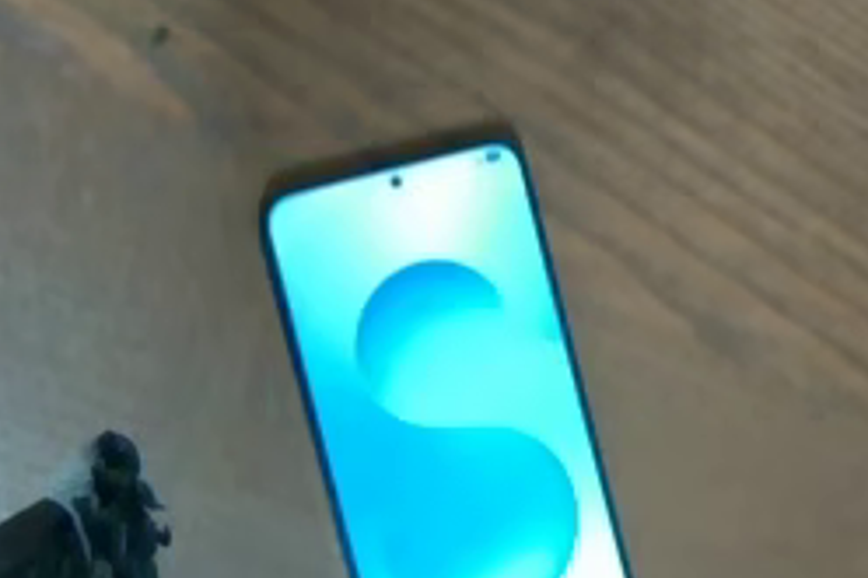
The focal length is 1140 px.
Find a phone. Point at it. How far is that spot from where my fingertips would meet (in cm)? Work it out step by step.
Where the fingertips would meet: at (593, 558), depth ≈ 9.5 cm
Phone: at (411, 274), depth ≈ 30.5 cm
Ahead = object depth - fingertip depth = 30.5 - 9.5 = 21.0 cm
Right of the fingertips ≈ -5.1 cm
Down from the fingertips ≈ -0.2 cm
Total distance = √(ahead² + right² + down²) = √(21.0² + (-5.1)² + (-0.2)²) = 21.6 cm
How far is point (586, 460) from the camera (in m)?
0.321
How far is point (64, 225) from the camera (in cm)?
28.0
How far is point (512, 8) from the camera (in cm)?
33.4
